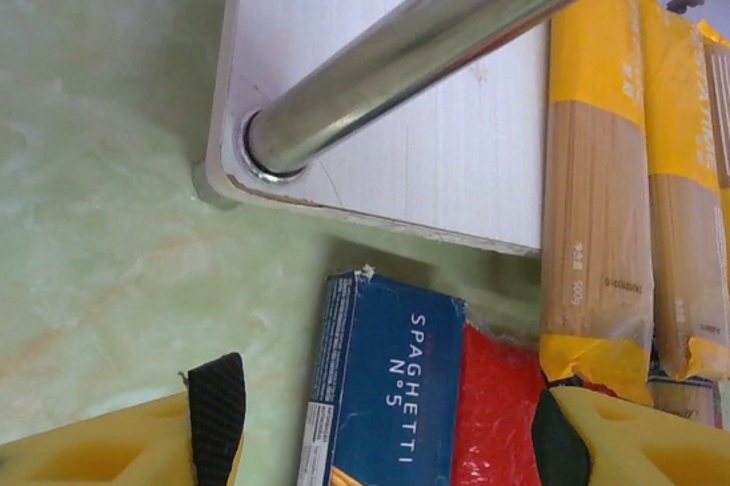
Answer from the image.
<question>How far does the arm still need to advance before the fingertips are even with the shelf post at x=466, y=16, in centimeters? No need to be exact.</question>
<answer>About 4 centimeters</answer>
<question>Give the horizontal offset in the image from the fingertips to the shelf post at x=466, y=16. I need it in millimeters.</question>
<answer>Right: 14 millimeters</answer>
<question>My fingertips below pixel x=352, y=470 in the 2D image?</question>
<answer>No</answer>
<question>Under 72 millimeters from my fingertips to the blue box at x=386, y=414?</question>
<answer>No</answer>
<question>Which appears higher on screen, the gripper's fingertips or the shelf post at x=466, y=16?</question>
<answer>The shelf post at x=466, y=16</answer>
